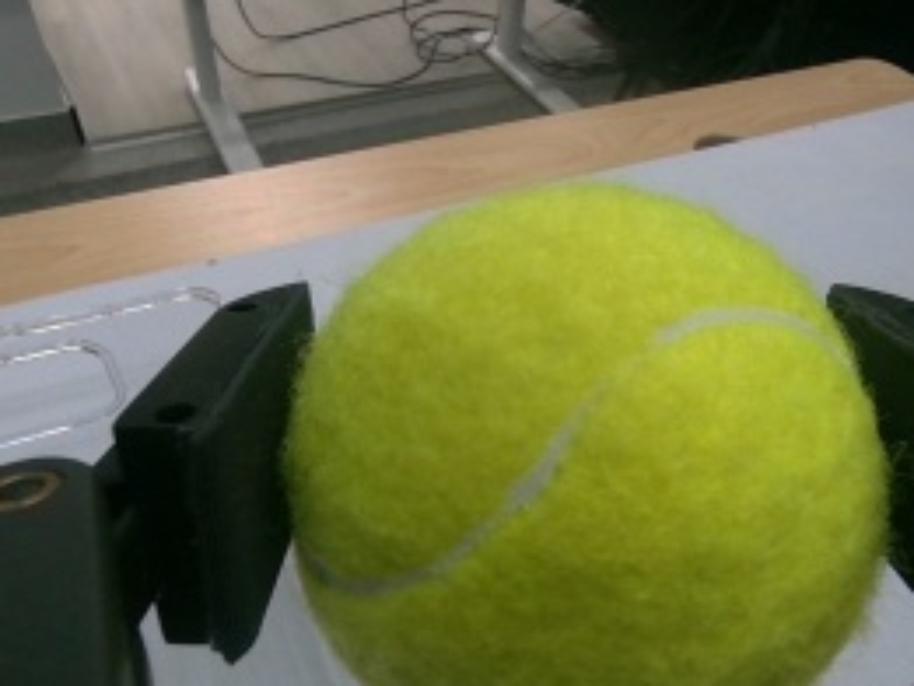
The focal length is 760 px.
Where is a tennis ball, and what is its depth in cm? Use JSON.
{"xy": [586, 453], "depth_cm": 6.9}
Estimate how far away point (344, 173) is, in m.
0.454
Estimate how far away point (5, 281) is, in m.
0.362
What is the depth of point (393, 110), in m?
1.857
